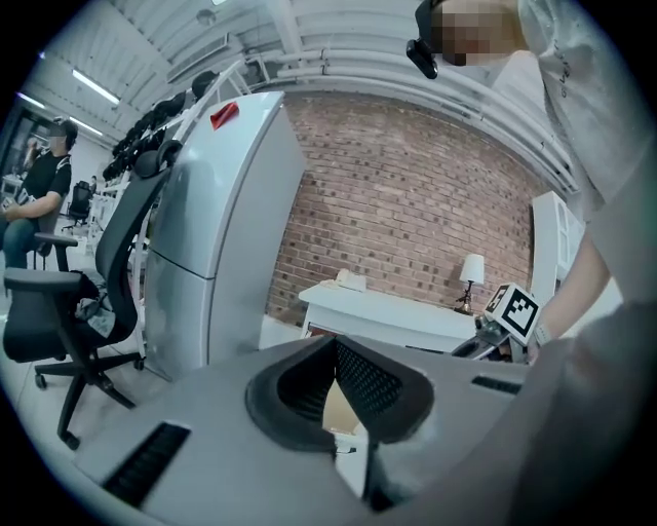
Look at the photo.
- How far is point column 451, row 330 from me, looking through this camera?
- Roughly 39.8 cm.
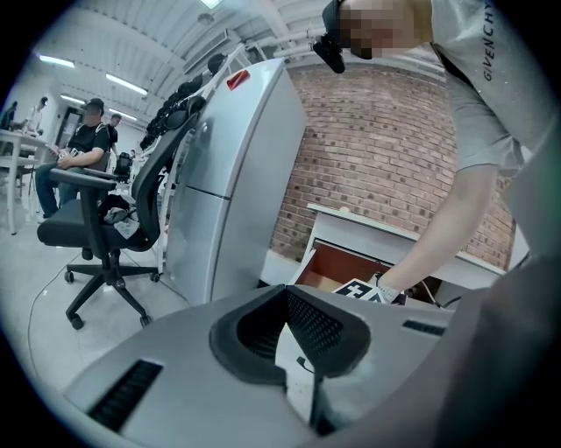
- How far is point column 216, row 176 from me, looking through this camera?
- Roughly 52.1 cm.
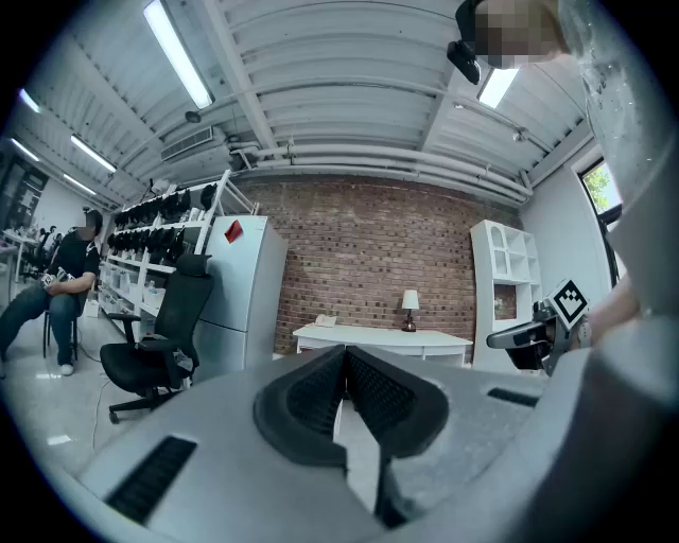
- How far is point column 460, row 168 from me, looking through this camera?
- Roughly 138.9 cm.
